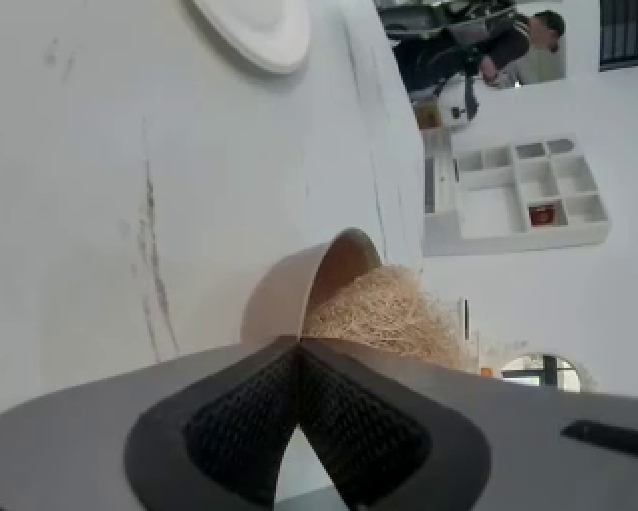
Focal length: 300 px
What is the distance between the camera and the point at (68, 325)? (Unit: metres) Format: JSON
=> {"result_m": 0.082}
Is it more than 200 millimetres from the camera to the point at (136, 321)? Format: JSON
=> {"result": false}
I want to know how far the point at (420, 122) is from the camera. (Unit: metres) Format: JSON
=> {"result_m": 2.621}
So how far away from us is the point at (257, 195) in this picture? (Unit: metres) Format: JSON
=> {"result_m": 0.165}
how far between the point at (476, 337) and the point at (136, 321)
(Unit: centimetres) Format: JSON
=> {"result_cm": 225.7}
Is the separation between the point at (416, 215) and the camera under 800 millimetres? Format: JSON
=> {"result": true}
